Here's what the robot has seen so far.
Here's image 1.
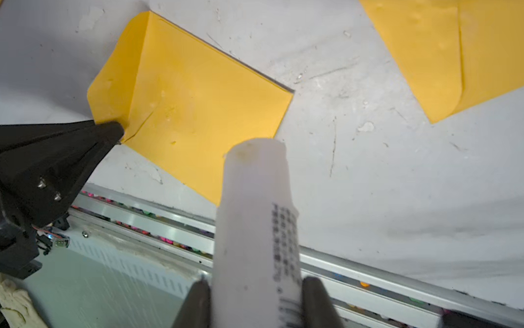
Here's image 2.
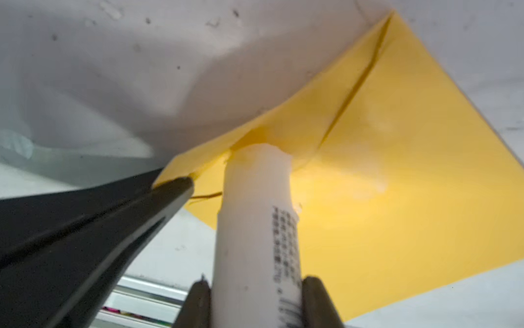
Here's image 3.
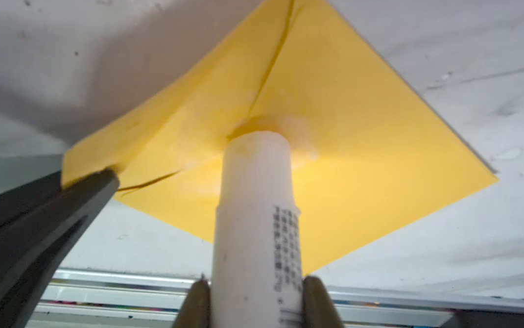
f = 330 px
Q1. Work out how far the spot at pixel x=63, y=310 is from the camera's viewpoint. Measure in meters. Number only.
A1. 0.232

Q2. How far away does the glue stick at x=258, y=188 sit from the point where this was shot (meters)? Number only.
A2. 0.098

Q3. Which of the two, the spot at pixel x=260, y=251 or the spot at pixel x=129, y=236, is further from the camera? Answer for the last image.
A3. spot at pixel x=129, y=236

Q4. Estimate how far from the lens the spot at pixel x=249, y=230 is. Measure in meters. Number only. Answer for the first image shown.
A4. 0.094

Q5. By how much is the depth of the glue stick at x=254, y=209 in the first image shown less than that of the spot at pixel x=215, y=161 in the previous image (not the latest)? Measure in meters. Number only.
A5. 0.027

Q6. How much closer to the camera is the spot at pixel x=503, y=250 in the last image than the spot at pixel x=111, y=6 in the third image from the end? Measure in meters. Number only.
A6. 0.045

